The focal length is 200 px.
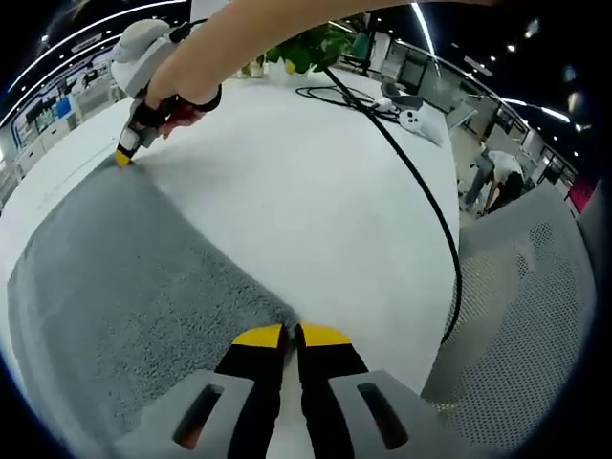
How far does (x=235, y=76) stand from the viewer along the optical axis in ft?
1.820

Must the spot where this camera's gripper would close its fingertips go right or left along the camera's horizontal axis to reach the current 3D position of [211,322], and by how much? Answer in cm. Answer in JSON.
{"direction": "left", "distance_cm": 5.2}

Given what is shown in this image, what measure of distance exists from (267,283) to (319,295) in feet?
0.127

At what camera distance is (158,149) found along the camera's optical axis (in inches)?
8.94

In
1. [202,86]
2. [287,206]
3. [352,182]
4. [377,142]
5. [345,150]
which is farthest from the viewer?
[377,142]

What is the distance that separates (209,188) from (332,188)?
130 mm

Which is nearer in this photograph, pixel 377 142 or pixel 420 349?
pixel 420 349

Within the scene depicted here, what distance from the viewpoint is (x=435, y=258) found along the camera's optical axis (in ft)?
0.593

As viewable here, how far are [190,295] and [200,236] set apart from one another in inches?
2.10

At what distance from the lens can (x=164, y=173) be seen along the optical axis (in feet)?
0.642

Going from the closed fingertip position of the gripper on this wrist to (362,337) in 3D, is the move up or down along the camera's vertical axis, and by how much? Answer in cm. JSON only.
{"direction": "down", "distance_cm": 2.4}

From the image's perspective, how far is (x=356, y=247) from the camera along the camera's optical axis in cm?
17.3

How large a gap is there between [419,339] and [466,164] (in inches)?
154.73

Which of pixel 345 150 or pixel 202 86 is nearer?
pixel 202 86

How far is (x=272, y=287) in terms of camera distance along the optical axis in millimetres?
140

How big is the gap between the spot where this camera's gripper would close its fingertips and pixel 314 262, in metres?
0.045

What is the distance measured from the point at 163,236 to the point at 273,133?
219mm

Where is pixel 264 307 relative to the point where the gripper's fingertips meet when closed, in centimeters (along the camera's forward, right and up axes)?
(-0.2, -2.0, 0.2)

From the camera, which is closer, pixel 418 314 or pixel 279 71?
pixel 418 314

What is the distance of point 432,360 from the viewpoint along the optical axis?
0.115m

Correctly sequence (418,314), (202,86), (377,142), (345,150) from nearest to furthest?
(202,86)
(418,314)
(345,150)
(377,142)

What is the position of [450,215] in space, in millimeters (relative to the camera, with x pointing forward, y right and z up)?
(234, 219, 24)

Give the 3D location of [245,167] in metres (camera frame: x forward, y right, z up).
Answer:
(0.217, -0.062, 0.074)

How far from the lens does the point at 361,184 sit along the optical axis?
0.232m

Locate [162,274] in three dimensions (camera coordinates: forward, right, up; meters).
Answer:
(0.119, -0.099, -0.031)

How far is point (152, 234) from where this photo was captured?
0.456ft

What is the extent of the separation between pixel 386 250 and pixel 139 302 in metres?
0.209
